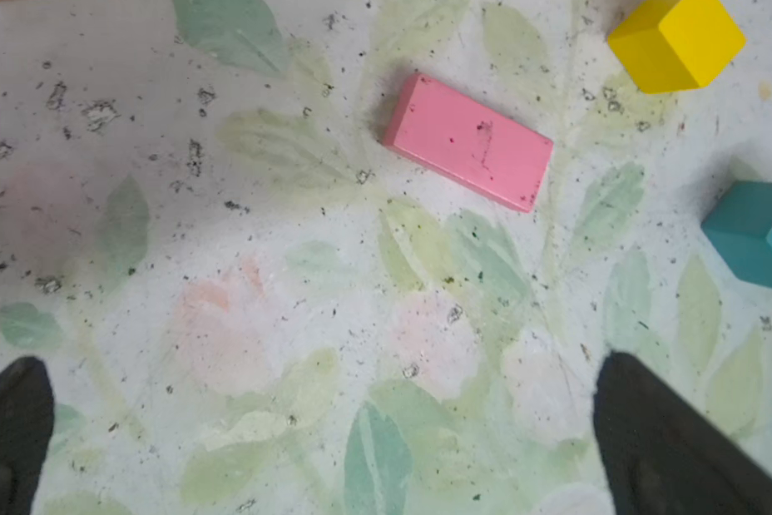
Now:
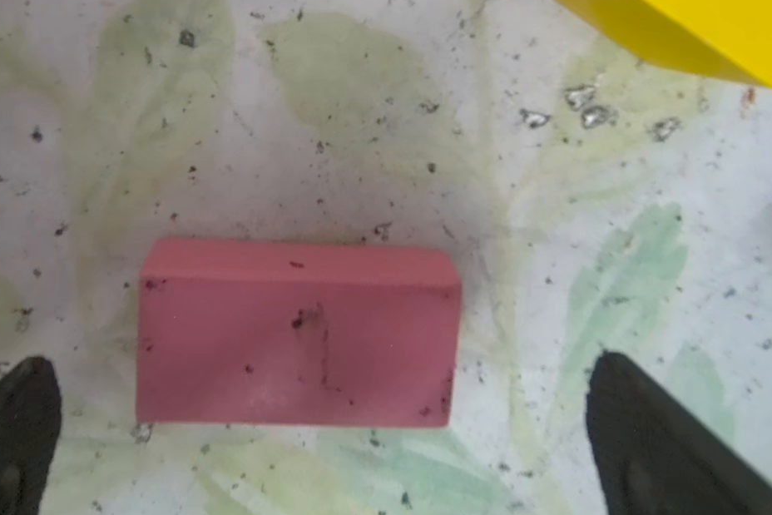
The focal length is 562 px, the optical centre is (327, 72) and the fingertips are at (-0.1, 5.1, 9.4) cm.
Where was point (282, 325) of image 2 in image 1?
[472, 125]
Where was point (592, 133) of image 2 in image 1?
[611, 114]
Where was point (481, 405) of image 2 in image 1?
[531, 235]
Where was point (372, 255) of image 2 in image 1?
[511, 119]
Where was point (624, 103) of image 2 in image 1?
[628, 105]
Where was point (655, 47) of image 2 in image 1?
[649, 76]
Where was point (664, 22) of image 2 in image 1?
[664, 48]
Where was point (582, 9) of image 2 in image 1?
[618, 54]
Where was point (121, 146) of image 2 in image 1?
[404, 26]
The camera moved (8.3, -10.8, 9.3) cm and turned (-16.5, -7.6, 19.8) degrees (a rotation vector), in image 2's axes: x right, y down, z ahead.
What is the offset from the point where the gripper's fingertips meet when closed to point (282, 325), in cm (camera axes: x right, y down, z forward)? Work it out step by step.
In image 1: (472, 125)
Lens distortion: small
Without the rotation = (472, 125) rotated by (16.5, 7.6, -19.8) degrees = (540, -107)
Shift in y = -107 − 325 = -432 px
Pixels from centre = -107 − 72 = -179 px
Depth = (focal length × move down − pixels from centre × move ahead) / shift = (562 × (-10.8) − (-179) × 9.3) / (-432) = (-6069.6 − (-1664.7)) / (-432) = -4404.9 / (-432) = 10.2 cm
Right of the camera ≈ -0.8 cm
Down from the camera ≈ 4.3 cm
From the fingertips = (right, down, depth) − fingertips = (-0.8, 4.3, 10.2) − (-0.1, 5.1, 9.4) = (-0.7, -0.8, 0.8) cm
Between the fingers? maybe
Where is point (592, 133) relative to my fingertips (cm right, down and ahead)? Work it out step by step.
In image 1: (611, 114)
Lens distortion: small
Without the rotation = (611, 114) rotated by (16.5, 7.6, -19.8) degrees = (695, -178)
Shift in y = -178 − 133 = -311 px
Pixels from centre = -178 − 72 = -250 px
Depth = (focal length × move down − pixels from centre × move ahead) / shift = (562 × (-10.8) − (-250) × 9.3) / (-311) = (-6069.6 − (-2325)) / (-311) = -3744.6 / (-311) = 12.0 cm
Right of the camera = (x − centre x) × depth / focal length = (592 − 327) × 12.0 / 562 = 5.7 cm
Down from the camera = (y − centre y) × depth / focal length = (133 − 72) × 12.0 / 562 = 1.3 cm
From the fingertips = (right, down, depth) − fingertips = (5.7, 1.3, 12.0) − (-0.1, 5.1, 9.4) = (5.8, -3.8, 2.6) cm
Between the fingers? no
